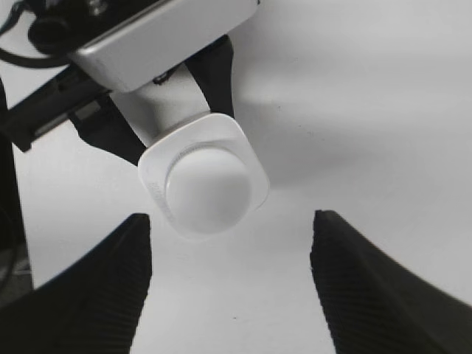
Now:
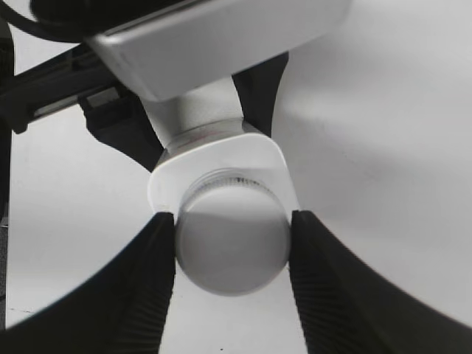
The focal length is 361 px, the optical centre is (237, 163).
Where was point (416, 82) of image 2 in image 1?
[349, 55]
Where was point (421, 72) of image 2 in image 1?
[351, 47]
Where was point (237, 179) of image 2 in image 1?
[205, 146]
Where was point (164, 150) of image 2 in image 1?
[147, 147]
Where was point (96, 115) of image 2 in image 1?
[85, 125]
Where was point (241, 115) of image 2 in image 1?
[208, 109]
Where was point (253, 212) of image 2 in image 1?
[218, 165]
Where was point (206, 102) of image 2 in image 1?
[176, 105]
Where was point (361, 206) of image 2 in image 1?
[326, 169]
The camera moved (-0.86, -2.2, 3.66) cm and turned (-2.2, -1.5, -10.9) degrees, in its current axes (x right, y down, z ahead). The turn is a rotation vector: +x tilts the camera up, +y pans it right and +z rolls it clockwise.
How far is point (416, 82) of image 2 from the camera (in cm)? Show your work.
Match in image 1: (349, 55)
Lens distortion: small
Without the rotation = (349, 55) rotated by (2.2, 1.5, 10.9) degrees = (381, 63)
Parallax in x = 381 - 416 = -35 px
Pixels from centre = 381 - 237 = 144 px
Depth = (focal length · move right - pixels from centre · move ahead) / parallax = (361 · (-0.86) - 144 · 3.66) / (-35) = (-310.46 - 527.04) / (-35) = -837.5 / (-35) = 23.9 cm
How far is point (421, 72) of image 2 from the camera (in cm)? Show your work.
Match in image 1: (351, 47)
Lens distortion: small
Without the rotation = (351, 47) rotated by (2.2, 1.5, 10.9) degrees = (385, 56)
Parallax in x = 385 - 421 = -36 px
Pixels from centre = 385 - 237 = 148 px
Depth = (focal length · move right - pixels from centre · move ahead) / parallax = (361 · (-0.86) - 148 · 3.66) / (-36) = (-310.46 - 541.68) / (-36) = -852.14 / (-36) = 23.7 cm
